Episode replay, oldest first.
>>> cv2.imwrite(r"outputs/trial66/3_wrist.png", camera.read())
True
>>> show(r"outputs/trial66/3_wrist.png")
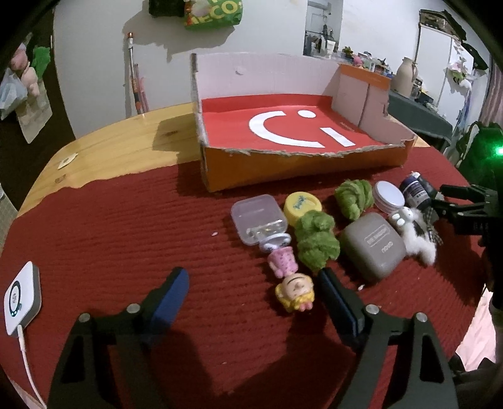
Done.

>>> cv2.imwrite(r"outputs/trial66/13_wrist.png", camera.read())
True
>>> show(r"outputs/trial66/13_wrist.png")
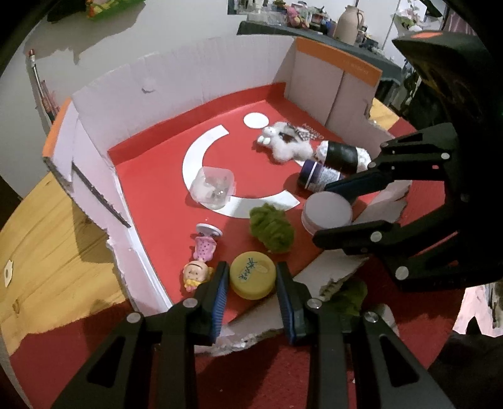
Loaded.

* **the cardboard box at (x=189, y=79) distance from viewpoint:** 161 millimetres
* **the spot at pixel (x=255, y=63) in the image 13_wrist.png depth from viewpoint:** 187 millimetres
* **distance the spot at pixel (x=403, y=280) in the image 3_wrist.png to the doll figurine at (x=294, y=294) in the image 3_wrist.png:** 112 millimetres
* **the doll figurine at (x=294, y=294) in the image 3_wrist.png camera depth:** 102 millimetres
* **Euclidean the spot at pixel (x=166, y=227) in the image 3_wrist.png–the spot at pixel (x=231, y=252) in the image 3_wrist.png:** 63 millimetres
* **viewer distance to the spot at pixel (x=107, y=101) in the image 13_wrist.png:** 119 millimetres
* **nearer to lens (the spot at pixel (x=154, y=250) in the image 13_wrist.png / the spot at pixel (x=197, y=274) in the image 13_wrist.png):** the spot at pixel (x=197, y=274) in the image 13_wrist.png
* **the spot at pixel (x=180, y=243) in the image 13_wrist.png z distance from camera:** 150 millimetres
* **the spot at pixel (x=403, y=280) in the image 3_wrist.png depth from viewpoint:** 127 millimetres
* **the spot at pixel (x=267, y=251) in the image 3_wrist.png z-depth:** 134 millimetres
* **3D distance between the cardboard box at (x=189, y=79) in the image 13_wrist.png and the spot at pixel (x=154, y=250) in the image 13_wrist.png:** 177 millimetres
